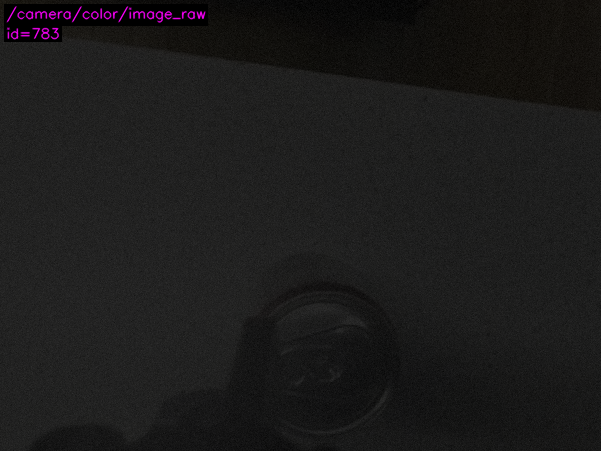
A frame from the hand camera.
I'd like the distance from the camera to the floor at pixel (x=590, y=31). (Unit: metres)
The floor at pixel (x=590, y=31) is at a depth of 1.360 m.
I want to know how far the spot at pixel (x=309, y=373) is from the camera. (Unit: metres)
Measured from the camera, the spot at pixel (x=309, y=373) is 0.256 m away.
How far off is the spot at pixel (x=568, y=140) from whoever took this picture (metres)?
The camera's distance to the spot at pixel (x=568, y=140) comes out to 0.359 m.
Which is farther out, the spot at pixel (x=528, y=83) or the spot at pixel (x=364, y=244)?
Comparing the spot at pixel (x=364, y=244) and the spot at pixel (x=528, y=83), the more distant object is the spot at pixel (x=528, y=83).
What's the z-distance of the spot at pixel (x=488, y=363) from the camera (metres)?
In this image, the depth of the spot at pixel (x=488, y=363) is roughly 0.362 m.
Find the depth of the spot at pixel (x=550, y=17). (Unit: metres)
Looking through the camera, the spot at pixel (x=550, y=17) is about 1.351 m away.
